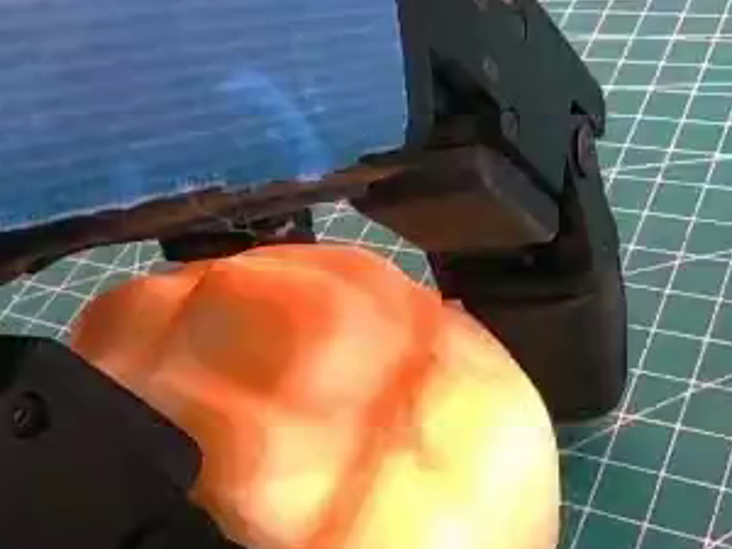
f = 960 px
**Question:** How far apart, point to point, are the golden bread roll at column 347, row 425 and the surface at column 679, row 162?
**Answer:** 0.116 m

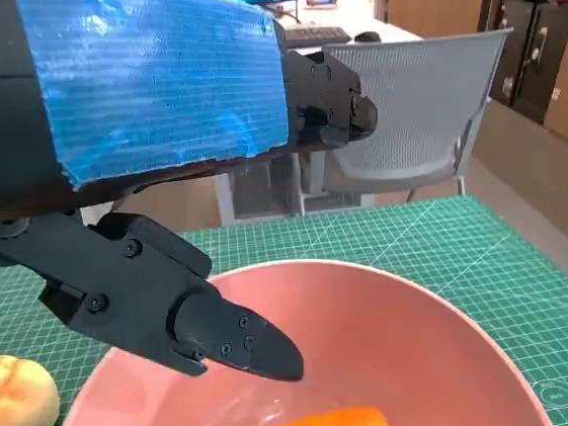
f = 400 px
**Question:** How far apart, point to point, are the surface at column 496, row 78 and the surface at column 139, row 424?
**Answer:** 3.284 m

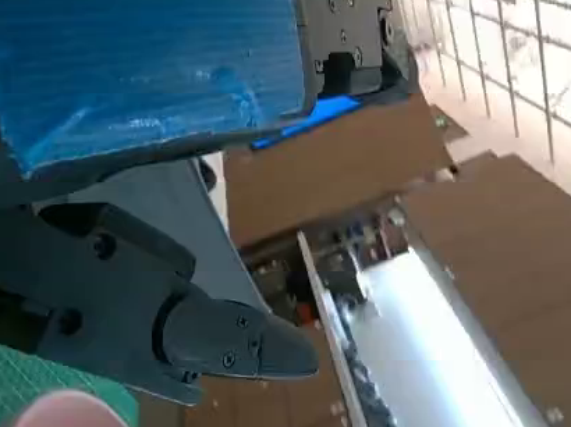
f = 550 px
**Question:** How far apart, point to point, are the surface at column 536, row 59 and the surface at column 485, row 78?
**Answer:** 0.740 m

